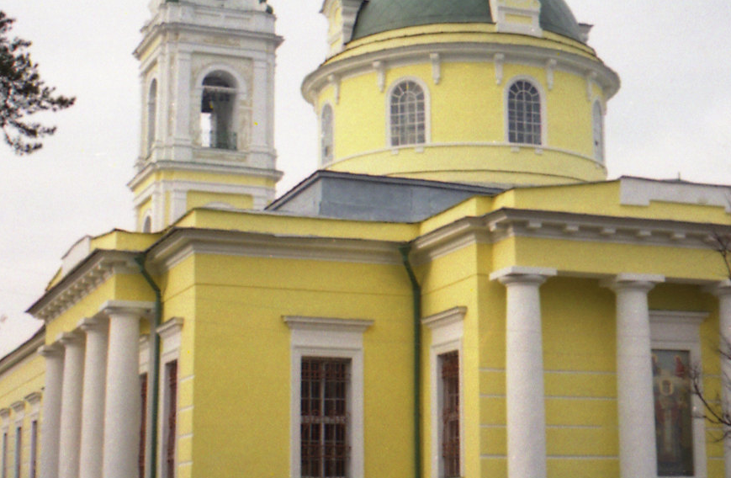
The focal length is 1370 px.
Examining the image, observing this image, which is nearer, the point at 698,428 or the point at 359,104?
the point at 698,428

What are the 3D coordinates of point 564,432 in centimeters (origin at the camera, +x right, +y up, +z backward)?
(331, -321, -2288)

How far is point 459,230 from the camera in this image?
75.2 ft

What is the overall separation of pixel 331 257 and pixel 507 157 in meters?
5.75

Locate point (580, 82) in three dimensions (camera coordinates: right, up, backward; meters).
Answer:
(4.69, 3.42, -29.68)

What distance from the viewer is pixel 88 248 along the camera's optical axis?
28.0 meters

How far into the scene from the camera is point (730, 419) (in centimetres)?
2208

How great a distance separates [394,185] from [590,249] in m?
5.75

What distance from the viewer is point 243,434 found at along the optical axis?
23.0m

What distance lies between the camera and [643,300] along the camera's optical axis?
2295 centimetres

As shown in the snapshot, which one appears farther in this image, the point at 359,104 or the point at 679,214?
the point at 359,104

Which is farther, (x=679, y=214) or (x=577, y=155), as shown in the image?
(x=577, y=155)

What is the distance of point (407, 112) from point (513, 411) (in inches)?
361

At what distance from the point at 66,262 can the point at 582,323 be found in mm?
12718

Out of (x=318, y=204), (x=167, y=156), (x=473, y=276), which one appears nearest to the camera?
(x=473, y=276)

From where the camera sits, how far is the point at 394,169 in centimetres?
2874

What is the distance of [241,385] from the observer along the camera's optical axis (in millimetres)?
23173

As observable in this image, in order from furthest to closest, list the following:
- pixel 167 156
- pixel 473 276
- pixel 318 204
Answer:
pixel 167 156
pixel 318 204
pixel 473 276

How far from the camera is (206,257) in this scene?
2330cm

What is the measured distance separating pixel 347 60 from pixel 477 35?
9.89 feet

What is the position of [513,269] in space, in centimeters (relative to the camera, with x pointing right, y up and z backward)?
(238, -49, -2203)

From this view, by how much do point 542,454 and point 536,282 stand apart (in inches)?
107

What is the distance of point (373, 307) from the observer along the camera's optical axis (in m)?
24.4
